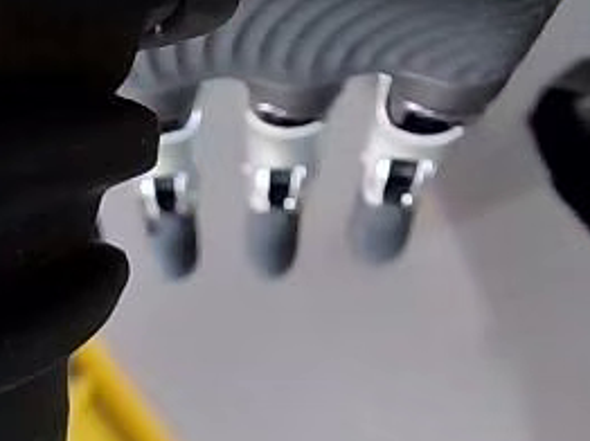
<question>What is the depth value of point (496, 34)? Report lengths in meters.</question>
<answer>Roughly 0.096 m.</answer>
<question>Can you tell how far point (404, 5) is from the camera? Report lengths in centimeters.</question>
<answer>Roughly 8.7 cm.</answer>
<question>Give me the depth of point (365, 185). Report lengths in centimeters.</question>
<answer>Roughly 18.6 cm.</answer>
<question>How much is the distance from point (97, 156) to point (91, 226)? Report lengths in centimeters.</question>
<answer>Roughly 1.2 cm.</answer>
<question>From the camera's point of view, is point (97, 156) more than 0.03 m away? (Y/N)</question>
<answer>Y.</answer>
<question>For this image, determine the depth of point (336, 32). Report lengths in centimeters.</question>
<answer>Roughly 9.2 cm.</answer>
